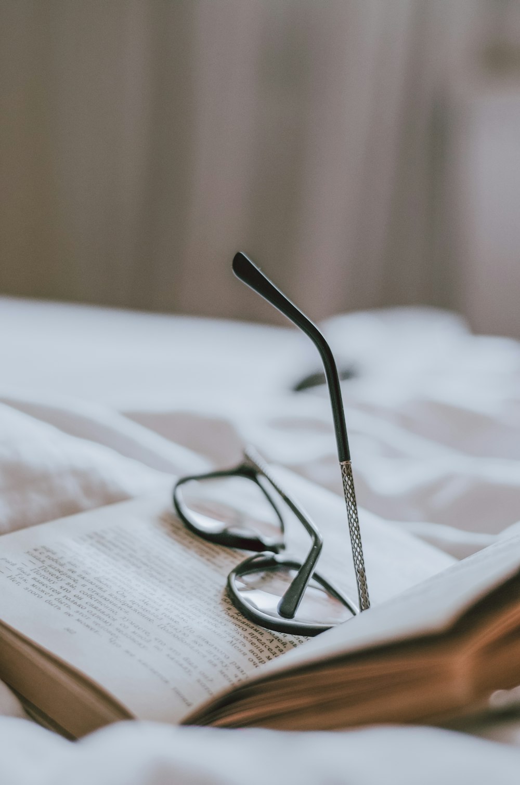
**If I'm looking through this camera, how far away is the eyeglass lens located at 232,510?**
38.6 cm.

